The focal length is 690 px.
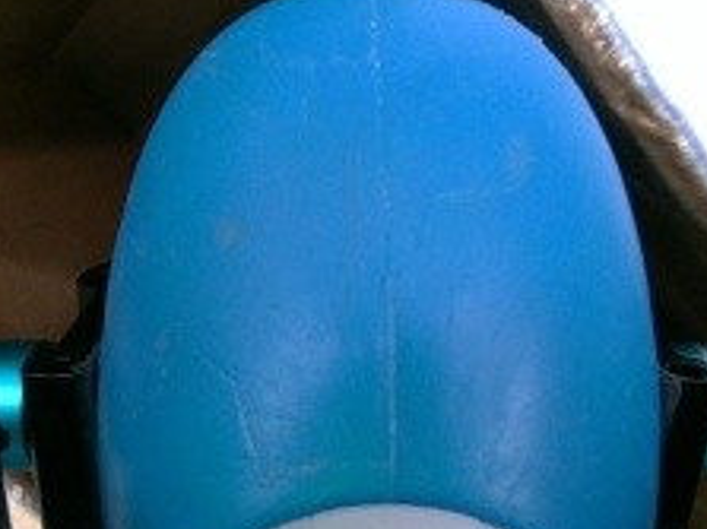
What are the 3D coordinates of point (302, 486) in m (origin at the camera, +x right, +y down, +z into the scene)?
(-0.005, 0.021, 0.064)

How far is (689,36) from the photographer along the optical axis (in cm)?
24.0

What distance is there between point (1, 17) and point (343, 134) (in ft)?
0.374

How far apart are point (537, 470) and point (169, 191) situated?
47 millimetres

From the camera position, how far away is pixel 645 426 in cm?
7.5

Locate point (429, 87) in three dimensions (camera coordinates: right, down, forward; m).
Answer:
(0.008, -0.019, 0.077)

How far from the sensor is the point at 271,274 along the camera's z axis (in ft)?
0.227

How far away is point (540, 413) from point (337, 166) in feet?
0.105

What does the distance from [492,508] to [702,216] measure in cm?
4.6

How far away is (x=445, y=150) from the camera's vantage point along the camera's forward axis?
0.243ft

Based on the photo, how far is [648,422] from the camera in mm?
75

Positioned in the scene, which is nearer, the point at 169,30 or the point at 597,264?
the point at 597,264

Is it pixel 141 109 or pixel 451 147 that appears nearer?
pixel 451 147

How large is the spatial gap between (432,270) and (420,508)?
0.075 feet

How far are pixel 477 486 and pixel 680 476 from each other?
3.4 cm

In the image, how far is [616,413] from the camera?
0.238 ft

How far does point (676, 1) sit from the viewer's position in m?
0.236

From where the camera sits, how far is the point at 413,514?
0.061m

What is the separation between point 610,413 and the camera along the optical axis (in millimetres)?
72

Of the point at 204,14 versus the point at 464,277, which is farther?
the point at 204,14

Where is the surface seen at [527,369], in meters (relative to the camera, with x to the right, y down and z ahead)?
(0.017, 0.010, 0.069)
